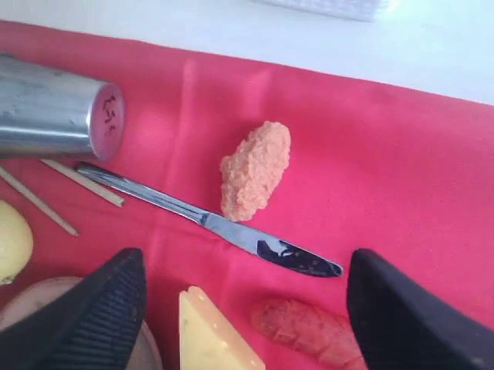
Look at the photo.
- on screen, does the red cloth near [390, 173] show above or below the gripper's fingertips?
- above
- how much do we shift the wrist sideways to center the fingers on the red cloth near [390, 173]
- right: 9.5 cm
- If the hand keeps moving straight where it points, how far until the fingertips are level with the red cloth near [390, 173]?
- 12.8 cm
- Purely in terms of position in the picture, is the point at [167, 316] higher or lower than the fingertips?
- lower
